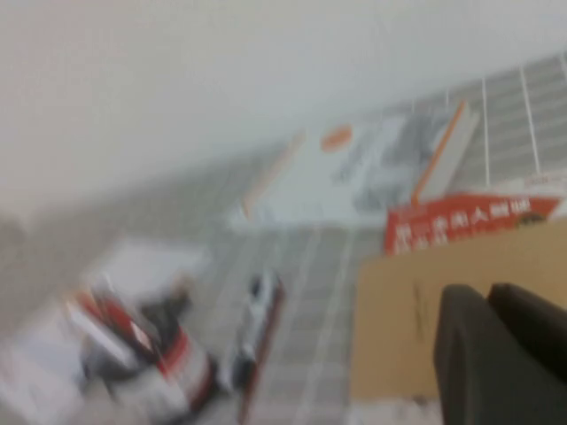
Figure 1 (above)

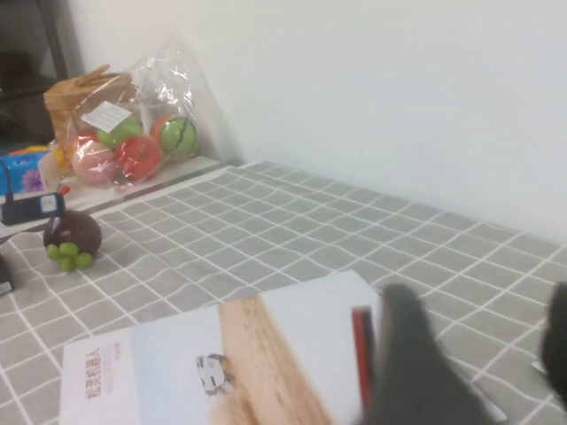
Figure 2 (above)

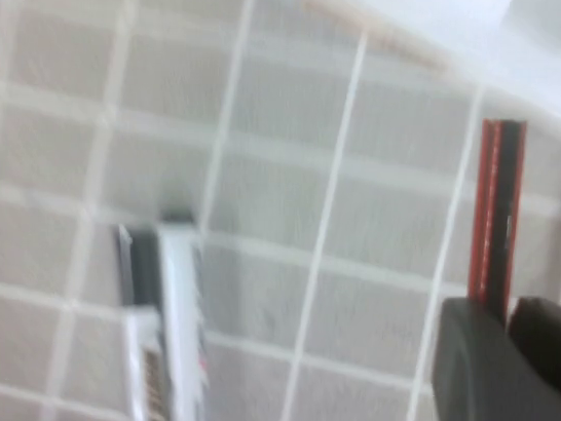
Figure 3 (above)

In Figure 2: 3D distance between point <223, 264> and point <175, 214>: 8 inches
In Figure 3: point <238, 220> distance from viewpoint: 10 inches
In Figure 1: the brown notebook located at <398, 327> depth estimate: 16 inches
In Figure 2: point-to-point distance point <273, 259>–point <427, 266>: 7 inches
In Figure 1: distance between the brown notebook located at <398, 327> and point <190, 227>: 18 inches
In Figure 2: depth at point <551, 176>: 23 inches
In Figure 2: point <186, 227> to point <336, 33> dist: 14 inches
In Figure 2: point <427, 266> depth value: 23 inches
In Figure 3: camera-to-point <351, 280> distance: 10 inches
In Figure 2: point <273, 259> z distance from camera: 24 inches
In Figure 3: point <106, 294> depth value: 11 inches
